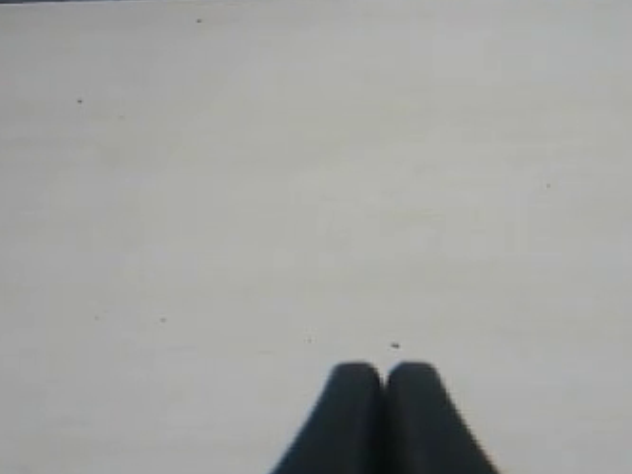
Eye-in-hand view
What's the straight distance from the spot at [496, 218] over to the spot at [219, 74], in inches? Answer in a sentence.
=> Taking depth into account, the spot at [496, 218] and the spot at [219, 74] are 9.0 in apart.
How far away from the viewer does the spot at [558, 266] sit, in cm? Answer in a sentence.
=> The spot at [558, 266] is at a depth of 40.2 cm.
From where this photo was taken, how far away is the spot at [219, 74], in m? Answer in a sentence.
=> The spot at [219, 74] appears at a camera distance of 0.583 m.
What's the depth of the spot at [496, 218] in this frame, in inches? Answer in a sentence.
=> The range from the camera to the spot at [496, 218] is 17.1 in.
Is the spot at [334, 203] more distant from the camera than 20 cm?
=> yes
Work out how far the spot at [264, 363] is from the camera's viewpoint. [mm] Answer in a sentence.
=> In camera coordinates, the spot at [264, 363] has a depth of 375 mm.
